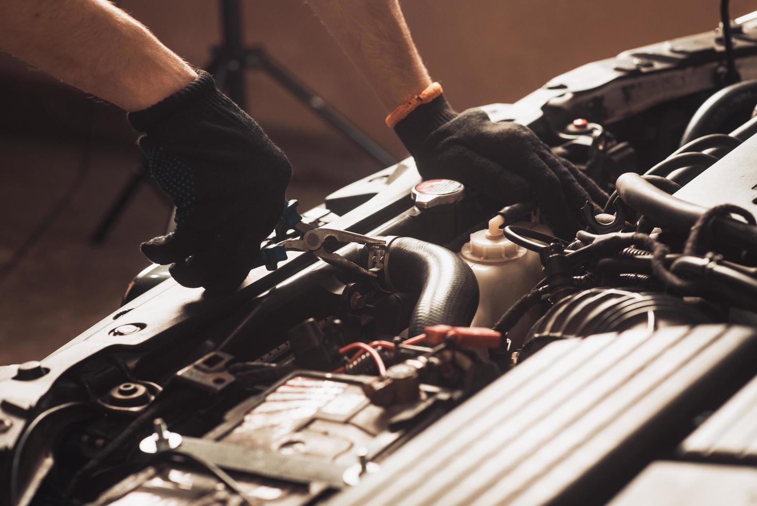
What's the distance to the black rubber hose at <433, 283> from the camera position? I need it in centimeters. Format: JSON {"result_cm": 90.5}
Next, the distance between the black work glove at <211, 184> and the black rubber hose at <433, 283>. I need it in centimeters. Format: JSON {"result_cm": 19.2}
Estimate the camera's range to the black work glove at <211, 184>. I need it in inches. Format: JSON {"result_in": 37.3}
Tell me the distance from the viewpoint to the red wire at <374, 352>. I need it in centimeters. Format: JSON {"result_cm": 81.4}
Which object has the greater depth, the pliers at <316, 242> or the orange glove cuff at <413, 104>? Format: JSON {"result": "orange glove cuff"}
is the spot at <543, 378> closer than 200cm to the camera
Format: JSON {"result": true}
